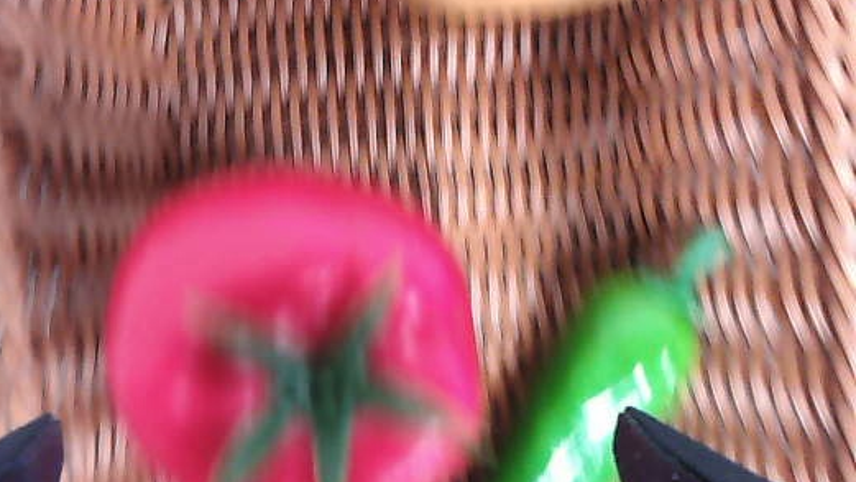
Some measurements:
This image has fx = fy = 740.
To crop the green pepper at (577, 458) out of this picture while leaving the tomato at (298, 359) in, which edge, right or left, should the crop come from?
right
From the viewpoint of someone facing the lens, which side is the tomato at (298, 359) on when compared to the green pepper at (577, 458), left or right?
right
